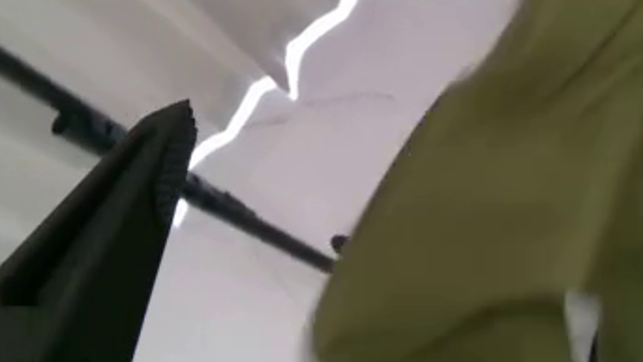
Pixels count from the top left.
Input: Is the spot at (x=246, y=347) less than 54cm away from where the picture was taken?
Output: no
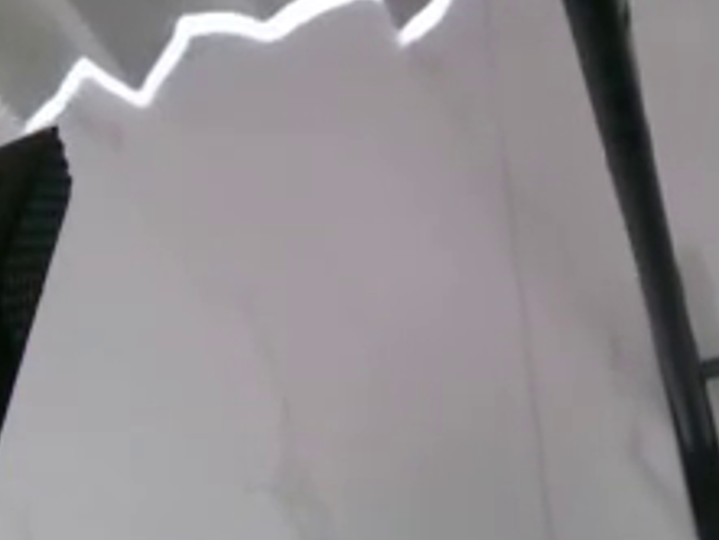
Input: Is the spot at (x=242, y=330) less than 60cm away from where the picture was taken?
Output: no
